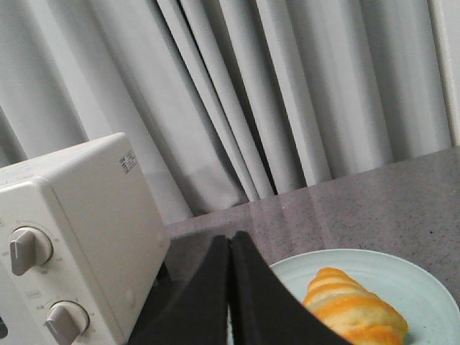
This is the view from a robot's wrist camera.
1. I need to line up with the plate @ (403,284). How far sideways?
6.2 inches right.
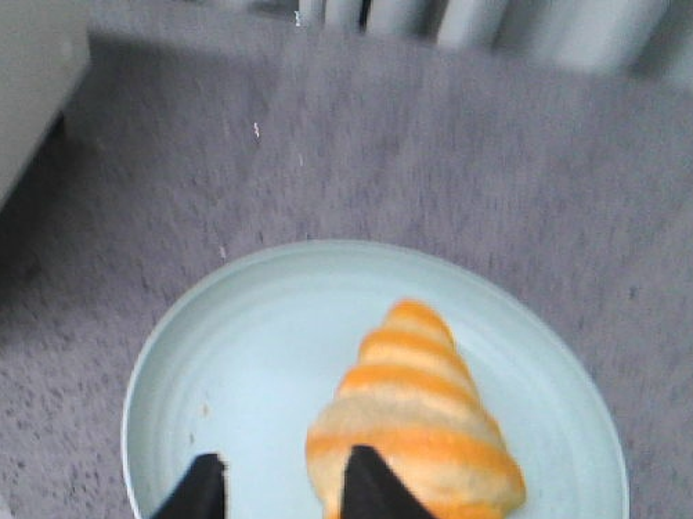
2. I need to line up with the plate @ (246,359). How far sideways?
0.7 inches left.
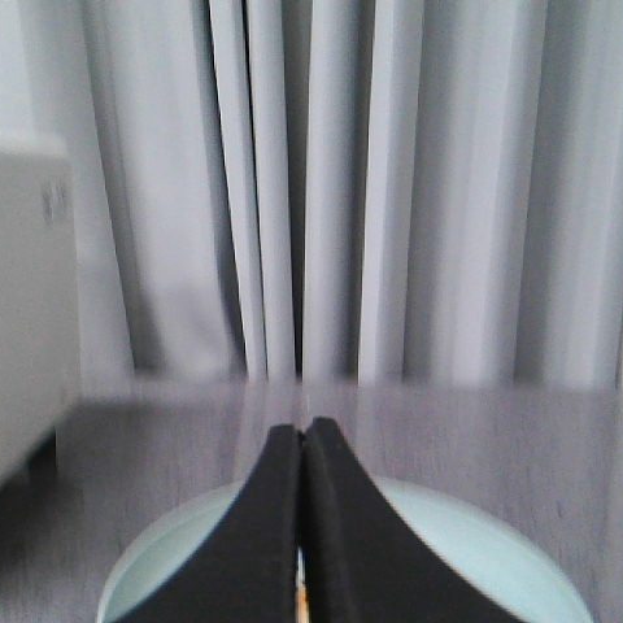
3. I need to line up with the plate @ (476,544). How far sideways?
3.4 inches right.
